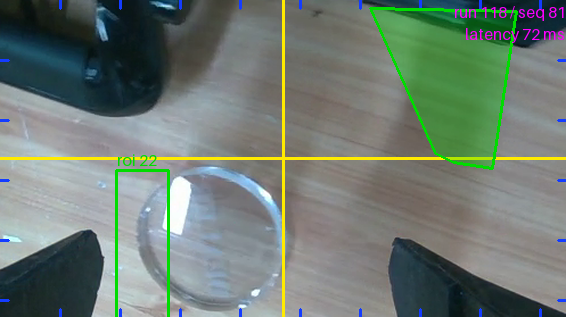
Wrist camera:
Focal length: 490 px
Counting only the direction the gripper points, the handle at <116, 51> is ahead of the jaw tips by 0.038 m.
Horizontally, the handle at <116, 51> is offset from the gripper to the left.
